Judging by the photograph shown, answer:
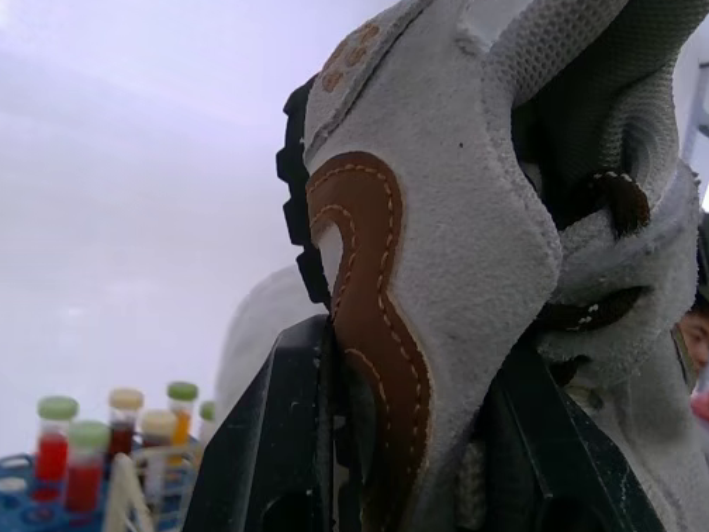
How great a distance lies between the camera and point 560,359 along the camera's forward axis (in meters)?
0.080

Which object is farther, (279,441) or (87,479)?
(87,479)

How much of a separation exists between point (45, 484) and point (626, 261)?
1.784ft

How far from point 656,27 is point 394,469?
0.066 m

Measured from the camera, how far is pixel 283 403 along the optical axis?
0.212 feet

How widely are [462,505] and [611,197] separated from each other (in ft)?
0.149

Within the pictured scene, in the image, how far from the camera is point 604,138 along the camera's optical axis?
84 mm

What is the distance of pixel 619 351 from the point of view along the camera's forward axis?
0.260 ft

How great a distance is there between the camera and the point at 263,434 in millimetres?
62

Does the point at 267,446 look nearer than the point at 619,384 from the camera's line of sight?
Yes

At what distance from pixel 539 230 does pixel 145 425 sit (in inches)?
21.43

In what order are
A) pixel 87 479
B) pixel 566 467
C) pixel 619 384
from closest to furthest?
pixel 566 467 → pixel 619 384 → pixel 87 479

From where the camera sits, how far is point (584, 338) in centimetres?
8.0

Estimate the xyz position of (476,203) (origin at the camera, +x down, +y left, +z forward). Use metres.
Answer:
(-0.007, -0.014, 0.066)

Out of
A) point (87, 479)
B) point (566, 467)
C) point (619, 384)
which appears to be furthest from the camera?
point (87, 479)

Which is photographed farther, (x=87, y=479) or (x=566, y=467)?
(x=87, y=479)

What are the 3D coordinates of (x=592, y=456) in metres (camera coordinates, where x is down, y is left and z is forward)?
(0.021, -0.027, 0.062)

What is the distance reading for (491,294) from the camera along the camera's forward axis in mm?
64

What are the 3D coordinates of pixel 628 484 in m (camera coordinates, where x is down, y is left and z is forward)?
(0.024, -0.031, 0.061)

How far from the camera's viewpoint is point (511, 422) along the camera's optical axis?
6.2cm

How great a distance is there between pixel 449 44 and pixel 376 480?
0.191 ft

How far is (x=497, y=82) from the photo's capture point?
0.069 m
